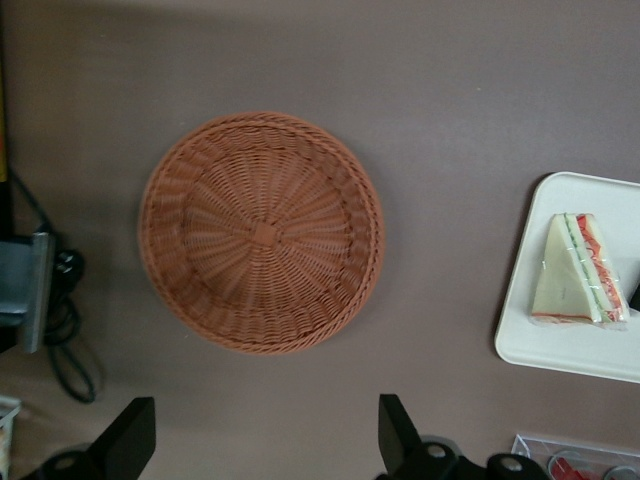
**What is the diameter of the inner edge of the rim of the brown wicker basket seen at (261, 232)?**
10.7 in

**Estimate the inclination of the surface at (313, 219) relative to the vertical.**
88 degrees

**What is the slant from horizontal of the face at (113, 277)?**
0 degrees

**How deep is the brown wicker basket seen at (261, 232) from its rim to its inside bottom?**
1.8 in

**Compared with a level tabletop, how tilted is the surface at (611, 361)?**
1 degree

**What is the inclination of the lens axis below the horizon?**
79 degrees

